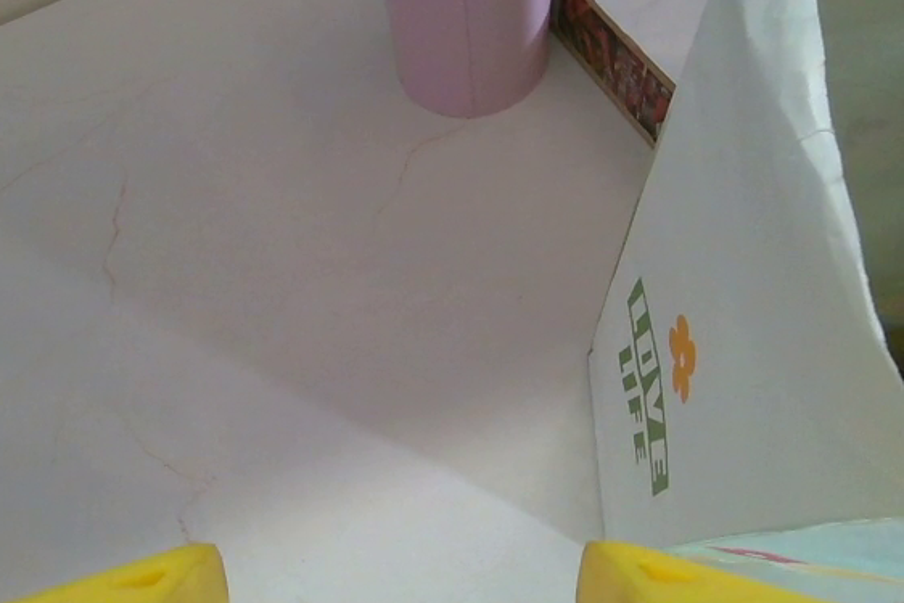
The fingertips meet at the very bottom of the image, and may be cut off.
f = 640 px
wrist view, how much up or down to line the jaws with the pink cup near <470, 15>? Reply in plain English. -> Move 0.084 m up.
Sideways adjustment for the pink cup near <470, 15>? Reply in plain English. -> From here, 0.041 m right.
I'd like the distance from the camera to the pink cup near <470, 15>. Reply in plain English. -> The depth is 0.351 m.
